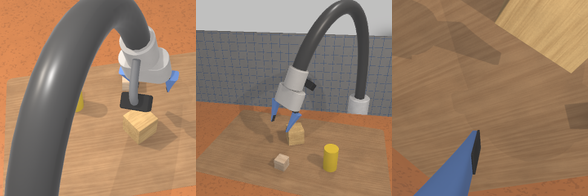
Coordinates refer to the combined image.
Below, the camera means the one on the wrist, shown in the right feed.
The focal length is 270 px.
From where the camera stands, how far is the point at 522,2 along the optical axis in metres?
0.127

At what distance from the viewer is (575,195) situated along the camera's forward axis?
334 mm

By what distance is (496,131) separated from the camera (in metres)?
0.280

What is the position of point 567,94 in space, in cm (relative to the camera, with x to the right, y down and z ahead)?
(6.7, -0.3, 22.5)

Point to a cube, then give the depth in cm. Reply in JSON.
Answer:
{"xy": [568, 17], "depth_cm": 12.7}

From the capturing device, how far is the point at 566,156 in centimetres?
28.3

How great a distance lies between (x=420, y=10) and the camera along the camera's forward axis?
0.202m

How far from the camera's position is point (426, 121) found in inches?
11.52

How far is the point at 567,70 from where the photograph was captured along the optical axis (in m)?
0.148

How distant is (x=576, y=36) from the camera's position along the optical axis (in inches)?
5.23

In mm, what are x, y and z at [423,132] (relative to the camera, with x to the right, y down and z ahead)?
(-76, 40, 309)
